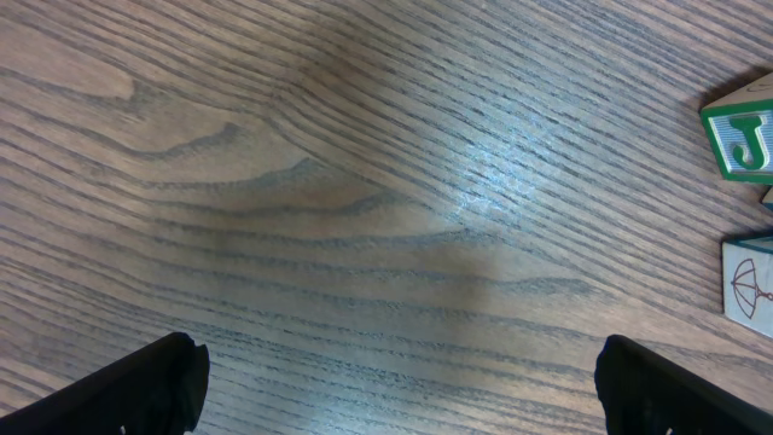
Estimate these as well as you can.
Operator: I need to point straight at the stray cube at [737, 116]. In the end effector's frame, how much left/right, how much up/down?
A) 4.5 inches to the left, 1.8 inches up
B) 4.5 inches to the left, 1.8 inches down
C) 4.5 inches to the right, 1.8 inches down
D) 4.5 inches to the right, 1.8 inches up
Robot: D
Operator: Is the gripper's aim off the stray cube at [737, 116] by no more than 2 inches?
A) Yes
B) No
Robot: B
